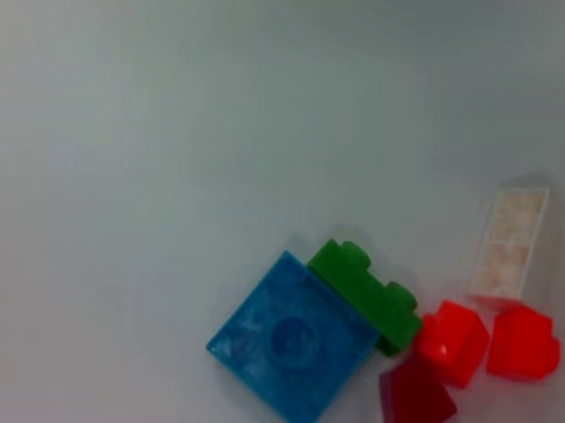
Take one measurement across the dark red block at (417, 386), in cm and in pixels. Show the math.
Physical size ≈ 1.6 cm
Endpoints: (379, 386), (444, 386)
Size in the image = 444 - 379 = 65 px
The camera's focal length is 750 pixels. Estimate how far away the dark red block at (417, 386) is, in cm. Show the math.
Distance = focal length × physical size / size in the image = 750 × 1.6 / 65 = 18.5 cm
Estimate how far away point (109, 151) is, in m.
0.215
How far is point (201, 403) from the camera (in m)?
0.192
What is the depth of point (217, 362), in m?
0.196
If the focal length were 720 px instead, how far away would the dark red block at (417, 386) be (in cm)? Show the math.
Distance = focal length × physical size / size in the image = 720 × 1.6 / 65 = 17.7 cm
